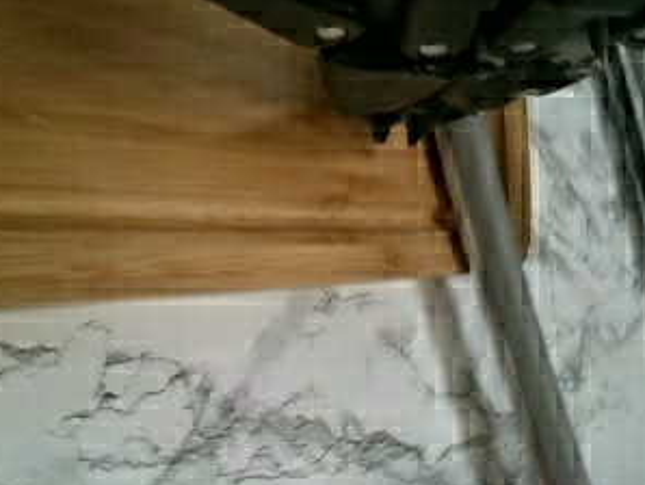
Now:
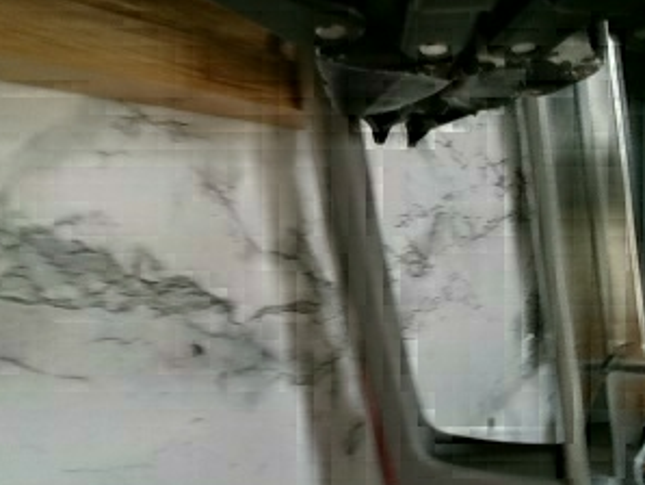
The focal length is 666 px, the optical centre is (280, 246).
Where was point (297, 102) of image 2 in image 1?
[466, 268]
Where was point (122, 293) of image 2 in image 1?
[337, 455]
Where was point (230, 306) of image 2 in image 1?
[420, 451]
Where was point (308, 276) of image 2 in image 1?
[479, 410]
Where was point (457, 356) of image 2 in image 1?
[619, 462]
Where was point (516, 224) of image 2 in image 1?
out of view
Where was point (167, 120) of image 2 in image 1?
[353, 294]
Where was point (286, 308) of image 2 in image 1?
[465, 444]
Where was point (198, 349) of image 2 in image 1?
out of view
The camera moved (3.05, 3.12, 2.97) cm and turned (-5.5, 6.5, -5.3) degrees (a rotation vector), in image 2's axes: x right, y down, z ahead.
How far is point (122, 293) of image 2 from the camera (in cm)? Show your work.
Match in image 1: (337, 455)
Lens distortion: small
Without the rotation = (337, 455) rotated by (5.5, -6.5, 5.3) degrees = (245, 387)
Shift in x = 245 − 122 = 123 px
Pixels from centre = 245 − 280 = -35 px
Depth = (focal length × move right − pixels from centre × move ahead) / shift = (666 × 3.05 − (-35) × 2.97) / 123 = (2031.3 − (-103.95)) / 123 = 2135.25 / 123 = 17.4 cm
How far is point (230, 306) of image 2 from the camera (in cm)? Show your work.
Match in image 1: (420, 451)
Lens distortion: small
Without the rotation = (420, 451) rotated by (5.5, -6.5, 5.3) degrees = (324, 388)
Shift in x = 324 − 230 = 94 px
Pixels from centre = 324 − 280 = 44 px
Depth = (focal length × move right − pixels from centre × move ahead) / shift = (666 × 3.05 − 44 × 2.97) / 94 = (2031.3 − 130.68) / 94 = 1900.62 / 94 = 20.2 cm
